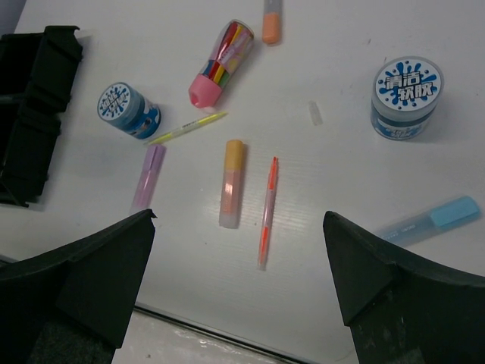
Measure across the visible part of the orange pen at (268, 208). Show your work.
Real size ≈ 14.4 cm
Opposite edges: (260, 269), (276, 157)
Size in pixels = √((276 − 260)² + (269 − 157)²) = 113 px
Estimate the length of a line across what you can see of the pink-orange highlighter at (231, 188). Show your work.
Real size ≈ 11.7 cm
Opposite edges: (228, 227), (236, 139)
Size in pixels = √((236 − 228)² + (227 − 139)²) = 88 px
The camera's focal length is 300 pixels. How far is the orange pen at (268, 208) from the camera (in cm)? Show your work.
Depth = focal length × real size ÷ size in pixels = 300 × 14.4 ÷ 113 = 38.2 cm
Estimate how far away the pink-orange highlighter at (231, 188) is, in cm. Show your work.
Depth = focal length × real size ÷ size in pixels = 300 × 11.7 ÷ 88 = 39.9 cm
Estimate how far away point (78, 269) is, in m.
0.085
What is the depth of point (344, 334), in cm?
31.9
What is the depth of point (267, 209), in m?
0.380
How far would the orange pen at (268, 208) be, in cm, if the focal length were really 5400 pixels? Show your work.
Depth = focal length × real size ÷ size in pixels = 5400 × 14.4 ÷ 113 = 688.1 cm
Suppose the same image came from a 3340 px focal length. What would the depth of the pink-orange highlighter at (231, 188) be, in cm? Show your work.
Depth = focal length × real size ÷ size in pixels = 3340 × 11.7 ÷ 88 = 444.1 cm
